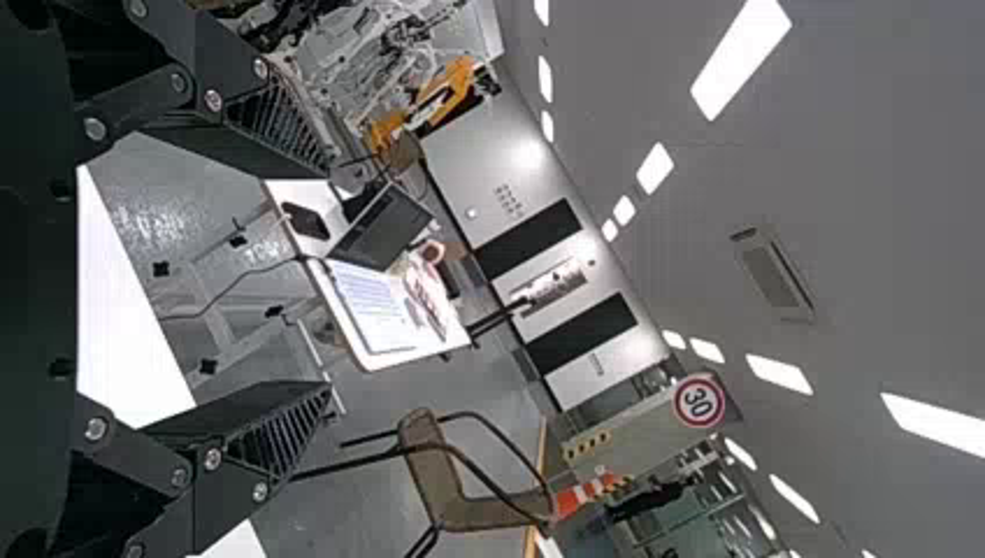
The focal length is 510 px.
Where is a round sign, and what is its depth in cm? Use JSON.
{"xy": [700, 398], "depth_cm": 451.5}
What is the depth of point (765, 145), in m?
3.188
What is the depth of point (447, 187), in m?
8.992
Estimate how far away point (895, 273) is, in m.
2.647
